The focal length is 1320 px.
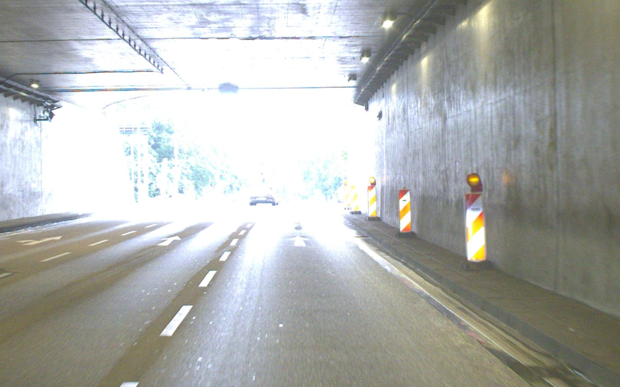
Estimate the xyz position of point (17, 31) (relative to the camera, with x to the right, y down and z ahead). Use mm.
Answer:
(-6968, -3851, 31547)

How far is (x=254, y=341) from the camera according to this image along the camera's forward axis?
39.6 feet

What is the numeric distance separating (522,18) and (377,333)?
734 centimetres

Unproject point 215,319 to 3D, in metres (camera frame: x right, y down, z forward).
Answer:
(-1.00, 1.32, 13.94)

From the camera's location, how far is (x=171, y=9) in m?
28.4

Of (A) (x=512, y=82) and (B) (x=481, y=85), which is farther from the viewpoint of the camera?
(B) (x=481, y=85)

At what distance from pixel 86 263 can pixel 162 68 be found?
21.9 meters

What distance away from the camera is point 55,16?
95.3 feet

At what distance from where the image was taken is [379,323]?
1363cm

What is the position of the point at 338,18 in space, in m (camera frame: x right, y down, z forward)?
(0.66, -4.05, 30.94)

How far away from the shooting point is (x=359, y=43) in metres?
37.2

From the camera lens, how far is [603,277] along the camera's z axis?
13972 millimetres

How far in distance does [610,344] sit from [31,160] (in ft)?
126

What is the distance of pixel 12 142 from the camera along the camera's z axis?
43.9m

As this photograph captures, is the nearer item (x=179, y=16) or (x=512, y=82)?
(x=512, y=82)

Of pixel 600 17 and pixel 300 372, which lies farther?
pixel 600 17

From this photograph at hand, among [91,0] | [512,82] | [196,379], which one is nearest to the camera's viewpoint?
[196,379]

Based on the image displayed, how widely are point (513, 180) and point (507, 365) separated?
9675 mm

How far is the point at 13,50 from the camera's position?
1421 inches

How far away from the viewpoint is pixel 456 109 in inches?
1035

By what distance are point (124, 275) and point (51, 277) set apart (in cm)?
108

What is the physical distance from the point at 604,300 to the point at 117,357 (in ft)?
17.6

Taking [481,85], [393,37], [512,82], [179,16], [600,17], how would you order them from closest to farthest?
[600,17] → [512,82] → [481,85] → [179,16] → [393,37]
